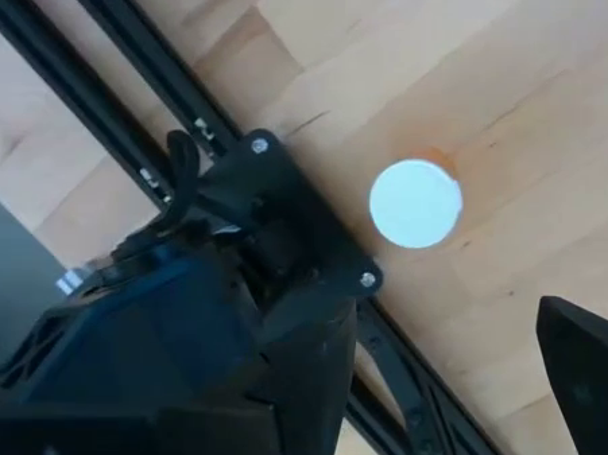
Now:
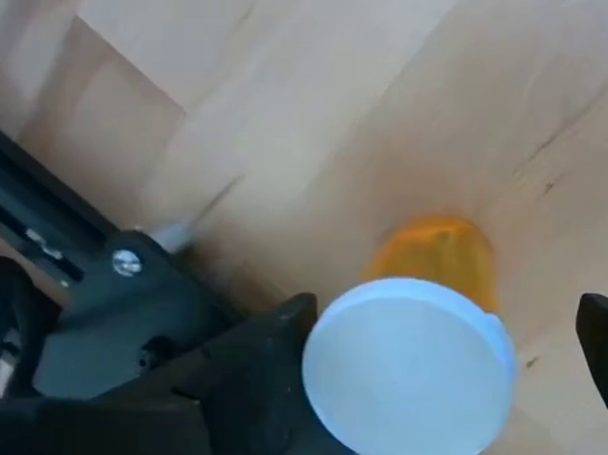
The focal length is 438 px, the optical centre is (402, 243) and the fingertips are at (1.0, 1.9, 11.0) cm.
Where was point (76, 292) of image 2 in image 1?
[221, 159]
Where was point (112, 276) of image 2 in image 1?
[246, 153]
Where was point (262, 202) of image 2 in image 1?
[332, 130]
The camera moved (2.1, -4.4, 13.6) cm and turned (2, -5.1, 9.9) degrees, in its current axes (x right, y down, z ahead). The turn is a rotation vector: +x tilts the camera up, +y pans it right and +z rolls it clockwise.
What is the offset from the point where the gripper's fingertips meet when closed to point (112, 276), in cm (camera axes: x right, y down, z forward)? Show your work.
In image 1: (246, 153)
Lens distortion: small
Corrected for the turn = (246, 153) rotated by (-2, 5.1, -9.9) degrees = (278, 195)
Shift in x = 278 − 112 = 166 px
Pixels from centre = 278 − 402 = -124 px
Depth = (focal length × move right − pixels from centre × move ahead) ÷ shift = (438 × 2.1 − (-124) × 13.6) ÷ 166 = (919.8 − (-1686.4)) ÷ 166 = 2606.2 ÷ 166 = 15.7 cm
Right of the camera = (x − centre x) × depth ÷ focal length = (112 − 402) × 15.7 ÷ 438 = -10.4 cm
Down from the camera = (y − centre y) × depth ÷ focal length = (276 − 243) × 15.7 ÷ 438 = 1.2 cm
Offset = (right, down, depth) − fingertips = (-10.4, 1.2, 15.7) − (1.0, 1.9, 11.0) = (-11.4, -0.7, 4.7) cm
Would the fingertips close on that exact spot? no
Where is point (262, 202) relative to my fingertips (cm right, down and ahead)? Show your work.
In image 1: (332, 130)
Lens distortion: small
Corrected for the turn = (332, 130) rotated by (-2, 5.1, -9.9) degrees = (355, 157)
Shift in x = 355 − 262 = 93 px
Pixels from centre = 355 − 402 = -47 px
Depth = (focal length × move right − pixels from centre × move ahead) ÷ shift = (438 × 2.1 − (-47) × 13.6) ÷ 93 = (919.8 − (-639.2)) ÷ 93 = 1559 ÷ 93 = 16.8 cm
Right of the camera = (x − centre x) × depth ÷ focal length = (262 − 402) × 16.8 ÷ 438 = -5.4 cm
Down from the camera = (y − centre y) × depth ÷ focal length = (202 − 243) × 16.8 ÷ 438 = -1.6 cm
Offset = (right, down, depth) − fingertips = (-5.4, -1.6, 16.8) − (1.0, 1.9, 11.0) = (-6.4, -3.5, 5.8) cm
Would the fingertips close on that exact spot? no
